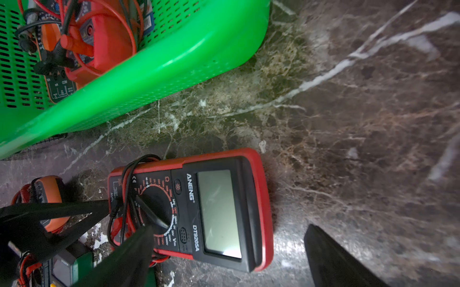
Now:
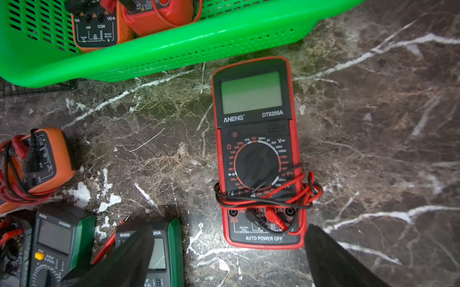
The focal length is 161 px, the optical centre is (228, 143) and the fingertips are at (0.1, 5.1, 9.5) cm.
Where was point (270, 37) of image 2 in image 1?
[197, 73]
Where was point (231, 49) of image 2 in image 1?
[166, 90]
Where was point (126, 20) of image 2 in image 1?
[71, 77]
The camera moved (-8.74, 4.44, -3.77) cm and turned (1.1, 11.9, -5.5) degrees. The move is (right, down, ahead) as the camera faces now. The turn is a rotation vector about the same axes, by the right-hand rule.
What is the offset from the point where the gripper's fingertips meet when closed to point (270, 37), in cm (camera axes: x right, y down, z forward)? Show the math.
Match in image 1: (197, 73)
Lens distortion: small
With the camera's turn undone = (197, 73) rotated by (-1.1, -11.9, 5.5) degrees = (168, 68)
Disparity in x = 168 - 270 = -102 px
Pixels from centre = 168 - 228 = -60 px
Depth = (focal length * move right - pixels from centre * move ahead) / disparity = (161 * (-8.74) - (-60) * (-3.77)) / (-102) = (-1407.14 - 226.2) / (-102) = -1633.34 / (-102) = 16.0 cm
Right of the camera ≈ 4.3 cm
Down from the camera ≈ -9.8 cm
Offset = (right, down, depth) - fingertips = (4.3, -9.8, 16.0) - (0.1, 5.1, 9.5) = (4.2, -14.9, 6.5) cm
Between the fingers? no
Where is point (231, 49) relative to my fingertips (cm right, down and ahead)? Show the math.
Match in image 1: (166, 90)
Lens distortion: small
With the camera's turn undone = (166, 90) rotated by (-1.1, -11.9, 5.5) degrees = (130, 80)
Disparity in x = 130 - 231 = -101 px
Pixels from centre = 130 - 228 = -98 px
Depth = (focal length * move right - pixels from centre * move ahead) / disparity = (161 * (-8.74) - (-98) * (-3.77)) / (-101) = (-1407.14 - 369.46) / (-101) = -1776.6 / (-101) = 17.6 cm
Right of the camera ≈ 0.3 cm
Down from the camera ≈ -9.6 cm
Offset = (right, down, depth) - fingertips = (0.3, -9.6, 17.6) - (0.1, 5.1, 9.5) = (0.2, -14.7, 8.1) cm
Between the fingers? no
